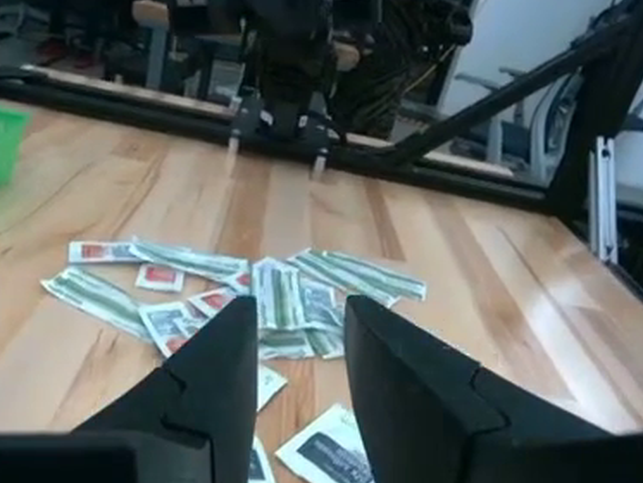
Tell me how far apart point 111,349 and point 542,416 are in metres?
0.289

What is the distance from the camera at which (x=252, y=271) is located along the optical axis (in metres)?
0.429

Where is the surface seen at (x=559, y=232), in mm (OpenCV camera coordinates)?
(275, -12, 690)

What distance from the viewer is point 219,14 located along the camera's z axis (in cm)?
46.1

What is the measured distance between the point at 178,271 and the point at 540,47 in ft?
13.091

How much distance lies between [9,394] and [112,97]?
20.91 inches

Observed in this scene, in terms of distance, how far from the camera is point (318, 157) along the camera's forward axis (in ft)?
2.195

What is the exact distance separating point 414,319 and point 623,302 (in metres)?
0.241

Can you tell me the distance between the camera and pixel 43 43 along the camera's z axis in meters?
3.624

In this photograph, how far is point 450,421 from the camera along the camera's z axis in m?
0.066

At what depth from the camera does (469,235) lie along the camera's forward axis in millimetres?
610

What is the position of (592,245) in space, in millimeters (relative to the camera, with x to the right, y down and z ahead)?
(294, 4, 651)

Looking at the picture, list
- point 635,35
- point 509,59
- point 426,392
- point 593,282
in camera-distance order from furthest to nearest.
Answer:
point 509,59 → point 635,35 → point 593,282 → point 426,392

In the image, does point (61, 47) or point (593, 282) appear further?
point (61, 47)

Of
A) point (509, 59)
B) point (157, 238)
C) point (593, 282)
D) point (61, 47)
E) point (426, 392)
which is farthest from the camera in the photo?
point (509, 59)

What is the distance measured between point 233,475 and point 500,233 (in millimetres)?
601

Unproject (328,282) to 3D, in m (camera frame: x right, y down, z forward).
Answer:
(0.004, 0.032, 0.446)

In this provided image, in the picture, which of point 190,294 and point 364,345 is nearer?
point 364,345

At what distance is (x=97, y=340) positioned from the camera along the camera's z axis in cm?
31.5

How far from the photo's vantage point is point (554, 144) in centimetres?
231.3

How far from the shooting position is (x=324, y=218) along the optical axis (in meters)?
0.555

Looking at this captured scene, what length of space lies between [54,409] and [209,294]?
0.469ft

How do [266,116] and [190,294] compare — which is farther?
[266,116]
